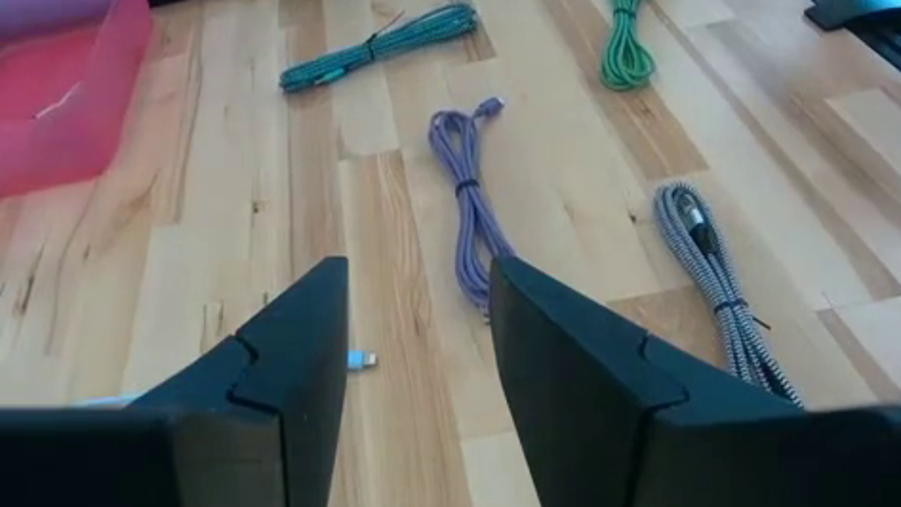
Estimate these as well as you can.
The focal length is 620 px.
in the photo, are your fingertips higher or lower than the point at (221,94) Lower
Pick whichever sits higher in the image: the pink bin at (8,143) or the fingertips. The pink bin at (8,143)
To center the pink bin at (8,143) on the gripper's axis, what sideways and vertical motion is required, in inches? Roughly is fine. Left by 10 in; down by 3 in
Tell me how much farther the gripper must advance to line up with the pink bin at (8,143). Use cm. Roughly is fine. 32 cm
